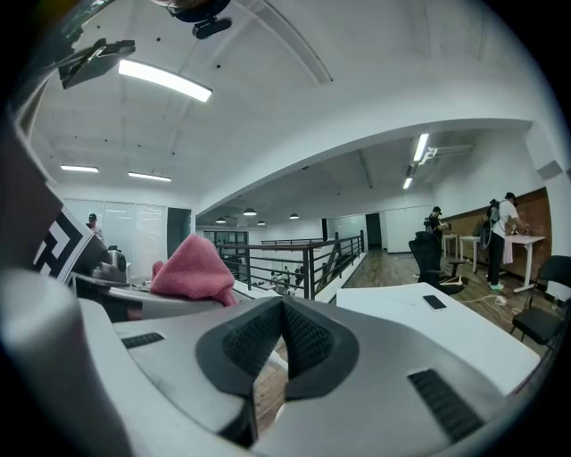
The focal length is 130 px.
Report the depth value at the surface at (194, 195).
4.39 metres
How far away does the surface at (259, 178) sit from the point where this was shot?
2.26 metres
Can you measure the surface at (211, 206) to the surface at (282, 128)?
2.94 metres
